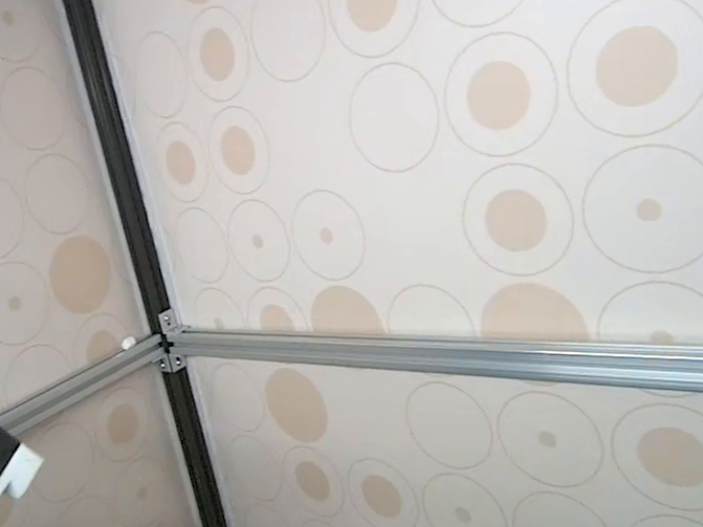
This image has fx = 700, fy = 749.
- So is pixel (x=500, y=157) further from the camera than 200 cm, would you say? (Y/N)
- N.
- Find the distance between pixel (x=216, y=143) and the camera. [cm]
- 89.9 cm.
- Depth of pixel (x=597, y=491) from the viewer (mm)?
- 774 mm.
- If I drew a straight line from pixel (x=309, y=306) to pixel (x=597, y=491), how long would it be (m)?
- 0.364 m.
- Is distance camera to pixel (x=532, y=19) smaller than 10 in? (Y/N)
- N.
